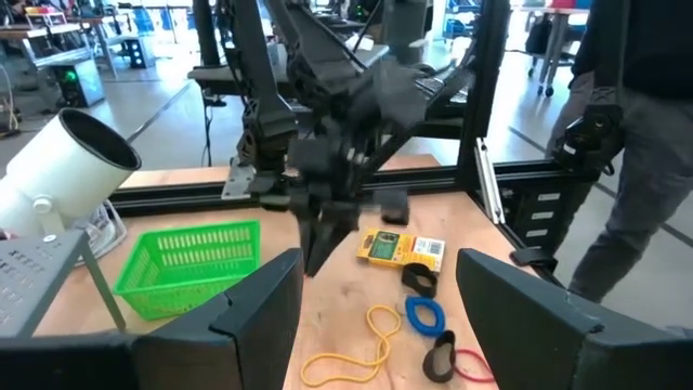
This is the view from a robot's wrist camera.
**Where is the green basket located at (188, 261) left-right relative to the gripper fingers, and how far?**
left: 0.230m

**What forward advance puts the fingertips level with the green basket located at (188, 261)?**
~0.320m

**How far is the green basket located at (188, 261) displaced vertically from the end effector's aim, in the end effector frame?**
down: 0.187m

